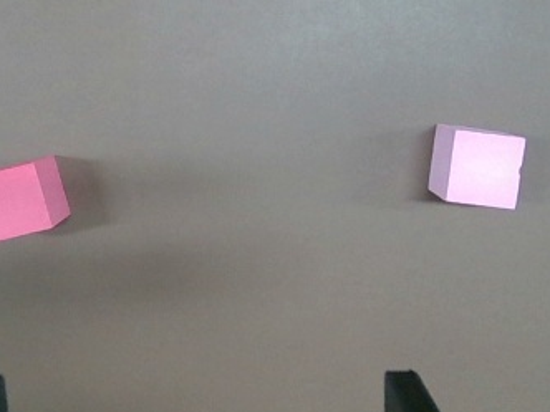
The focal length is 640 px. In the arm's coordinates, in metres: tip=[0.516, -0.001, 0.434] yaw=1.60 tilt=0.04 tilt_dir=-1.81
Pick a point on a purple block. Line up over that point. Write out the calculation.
Purple block: pixel (477, 162)
Where the gripper would land: (245, 163)
Error right in the picture ≈ 0.197 m
Error up in the picture ≈ 0.005 m
Picture right, in the arm's axes = (cos(yaw), sin(yaw)) = (cos(1.60), sin(1.60)) = (-0.029, 1.000)
Picture up, in the arm's axes = (-sin(yaw), cos(yaw)) = (-1.000, -0.029)
Move = error right × picture right + error up × picture up = 0.197 × (-0.029, 1.000) + 0.005 × (-1.000, -0.029) = (-0.011, 0.197) m
New position = tip + move = (0.516, -0.001) + (-0.011, 0.197) = (0.505, 0.196) m
Length of the move = √((-0.011)² + 0.197²) = 0.197 m
Lined up before moving (within 0.02 m)? 0.197 ≥ 0.02, so no
